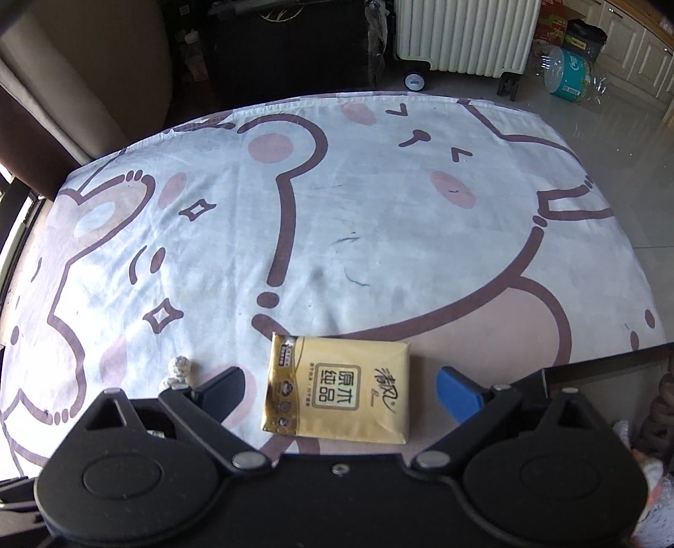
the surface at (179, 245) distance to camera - 23.0 cm
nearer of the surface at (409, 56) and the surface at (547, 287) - the surface at (547, 287)
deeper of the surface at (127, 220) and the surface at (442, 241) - the surface at (127, 220)
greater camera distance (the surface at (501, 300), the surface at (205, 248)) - the surface at (205, 248)
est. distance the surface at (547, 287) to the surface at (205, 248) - 26.3 cm
